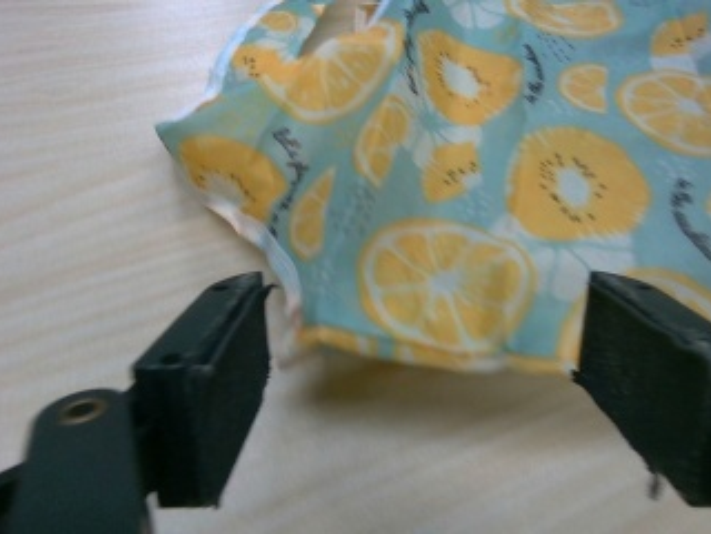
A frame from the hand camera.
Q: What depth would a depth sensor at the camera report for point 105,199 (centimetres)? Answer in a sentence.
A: From the viewpoint of this photo, point 105,199 is 18.9 centimetres away.
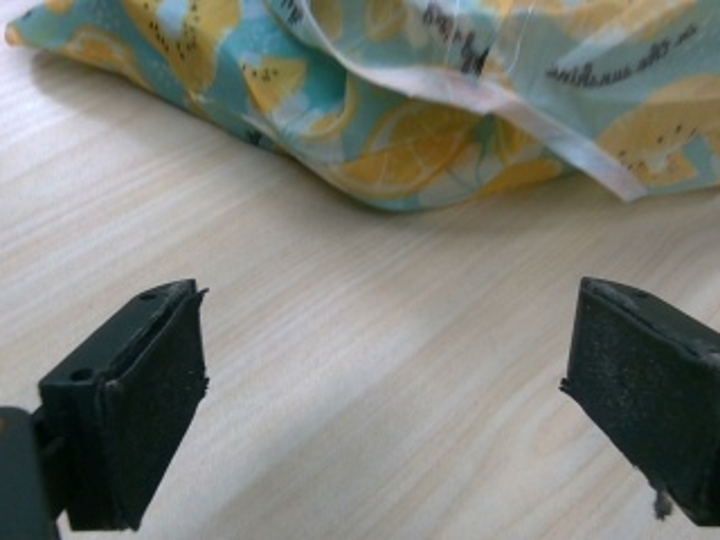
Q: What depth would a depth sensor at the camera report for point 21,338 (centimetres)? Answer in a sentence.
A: From the viewpoint of this photo, point 21,338 is 14.4 centimetres away.
